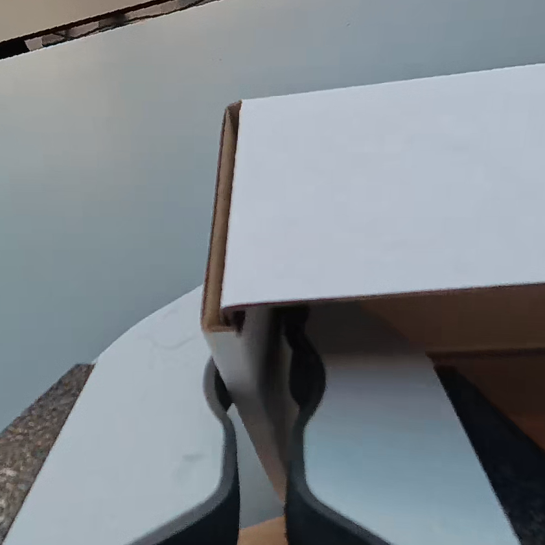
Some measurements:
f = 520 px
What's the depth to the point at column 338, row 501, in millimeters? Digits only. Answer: 67
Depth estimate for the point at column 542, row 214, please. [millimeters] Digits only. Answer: 81
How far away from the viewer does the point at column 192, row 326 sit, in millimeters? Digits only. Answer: 103
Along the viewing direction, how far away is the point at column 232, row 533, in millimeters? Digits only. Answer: 72
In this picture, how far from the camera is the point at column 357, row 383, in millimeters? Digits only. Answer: 88
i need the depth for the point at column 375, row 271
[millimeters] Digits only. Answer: 79
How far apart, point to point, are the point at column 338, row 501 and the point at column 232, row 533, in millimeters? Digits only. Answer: 17
